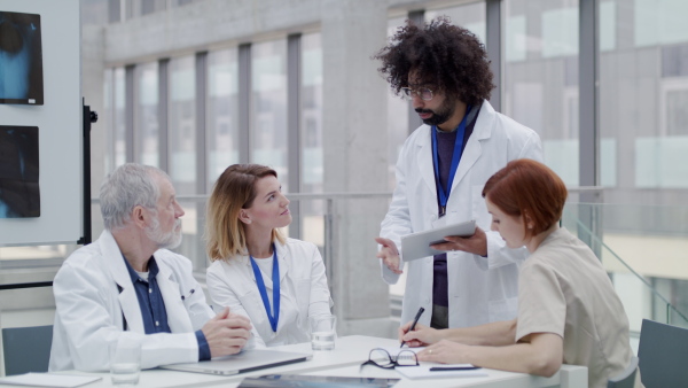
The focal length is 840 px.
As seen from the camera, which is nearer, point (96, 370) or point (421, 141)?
point (96, 370)

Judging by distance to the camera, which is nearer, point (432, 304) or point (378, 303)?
point (432, 304)

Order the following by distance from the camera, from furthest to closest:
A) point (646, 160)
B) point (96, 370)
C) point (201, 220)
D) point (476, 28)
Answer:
point (476, 28), point (646, 160), point (201, 220), point (96, 370)

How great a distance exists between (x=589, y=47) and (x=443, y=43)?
438cm

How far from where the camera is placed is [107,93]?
1285cm

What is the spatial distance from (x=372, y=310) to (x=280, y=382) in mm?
5282

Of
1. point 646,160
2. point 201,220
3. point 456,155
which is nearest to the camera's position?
point 456,155

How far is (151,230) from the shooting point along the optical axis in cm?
254

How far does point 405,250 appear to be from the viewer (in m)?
2.72

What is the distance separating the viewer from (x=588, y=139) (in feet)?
23.2

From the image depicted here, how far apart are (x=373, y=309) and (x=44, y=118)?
14.2ft

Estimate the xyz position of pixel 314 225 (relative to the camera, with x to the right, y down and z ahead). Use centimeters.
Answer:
(-20, 22, 586)

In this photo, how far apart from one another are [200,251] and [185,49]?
6.28m

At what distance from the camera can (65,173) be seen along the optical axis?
138 inches

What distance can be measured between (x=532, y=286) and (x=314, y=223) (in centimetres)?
375

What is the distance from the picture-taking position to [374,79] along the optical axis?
8.36 m

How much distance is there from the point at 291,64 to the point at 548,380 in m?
8.10

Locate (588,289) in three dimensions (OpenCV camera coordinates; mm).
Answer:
(644, 252, 2217)

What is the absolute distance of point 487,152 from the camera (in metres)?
3.03

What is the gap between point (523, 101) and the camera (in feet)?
25.0

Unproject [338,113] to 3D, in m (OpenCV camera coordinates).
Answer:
(-0.05, -0.80, 8.34)

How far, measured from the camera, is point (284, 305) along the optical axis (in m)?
3.15
